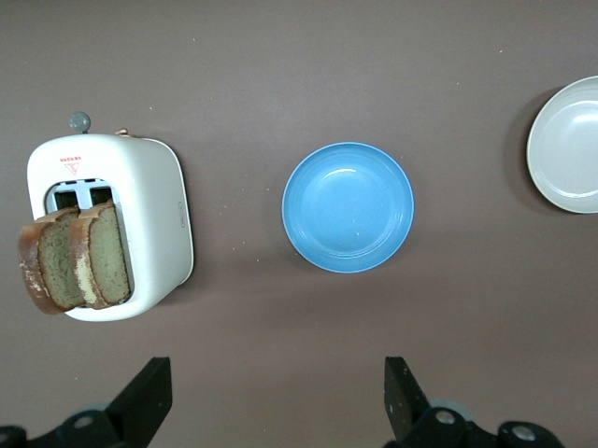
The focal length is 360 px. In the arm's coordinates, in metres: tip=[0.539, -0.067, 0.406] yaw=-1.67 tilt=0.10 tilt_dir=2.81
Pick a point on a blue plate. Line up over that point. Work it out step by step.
Blue plate: pixel (348, 198)
Where the gripper would land: (301, 218)
Error right in the image ~ 0.072 m
Error up in the image ~ 0.029 m
Image right, in the arm's axes = (cos(yaw), sin(yaw)) = (cos(-1.67), sin(-1.67)) = (-0.099, -0.995)
Image up, in the arm's axes = (-sin(yaw), cos(yaw)) = (0.995, -0.099)
Move = error right * image right + error up * image up = 0.072 * (-0.099, -0.995) + 0.029 * (0.995, -0.099) = (0.022, -0.075) m
Target = tip + move = (0.539, -0.067) + (0.022, -0.075) = (0.561, -0.142) m
Length of the move = sqrt(0.022**2 + (-0.075)**2) = 0.078 m
Lined up before the move (within 0.02 m)? 0.078 >= 0.02, so no
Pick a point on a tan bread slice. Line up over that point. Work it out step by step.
Tan bread slice: pixel (44, 256)
Where the gripper would land: (301, 218)
Error right in the image ~ -0.250 m
Error up in the image ~ 0.002 m
Image right, in the arm's axes = (cos(yaw), sin(yaw)) = (cos(-1.67), sin(-1.67)) = (-0.099, -0.995)
Image up, in the arm's axes = (-sin(yaw), cos(yaw)) = (0.995, -0.099)
Move = error right * image right + error up * image up = -0.250 * (-0.099, -0.995) + 0.002 * (0.995, -0.099) = (0.027, 0.249) m
Target = tip + move = (0.539, -0.067) + (0.027, 0.249) = (0.566, 0.182) m
Length of the move = sqrt(0.027**2 + 0.249**2) = 0.250 m
Lined up before the move (within 0.02 m)? 0.250 >= 0.02, so no
